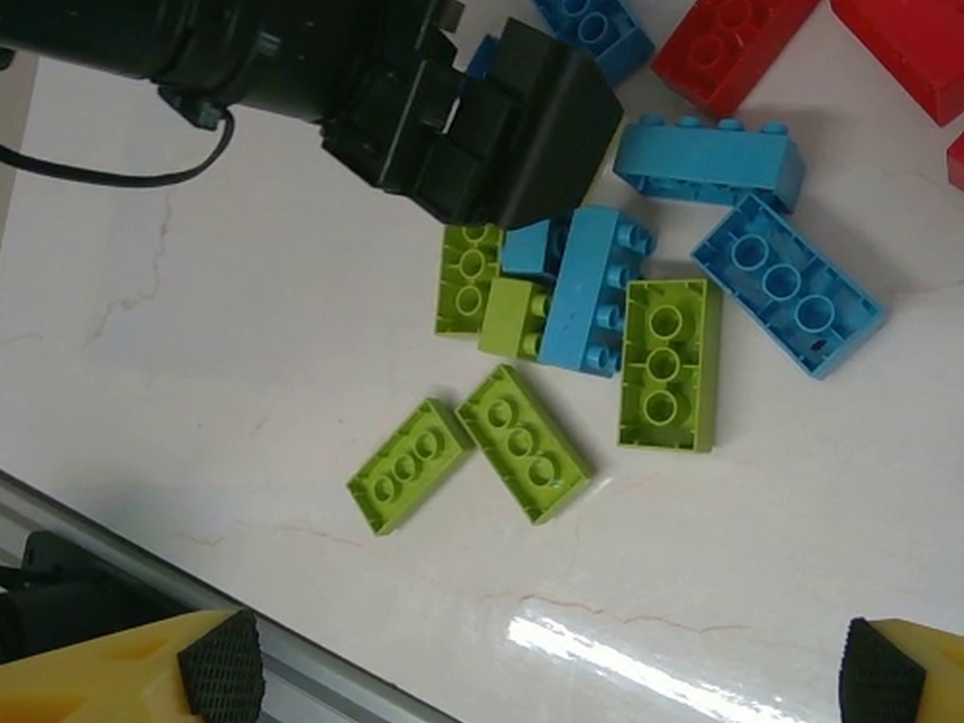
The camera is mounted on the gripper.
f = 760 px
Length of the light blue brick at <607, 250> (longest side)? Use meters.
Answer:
0.062
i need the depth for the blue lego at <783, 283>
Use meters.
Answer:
0.269
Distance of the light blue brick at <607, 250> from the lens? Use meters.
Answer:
0.287
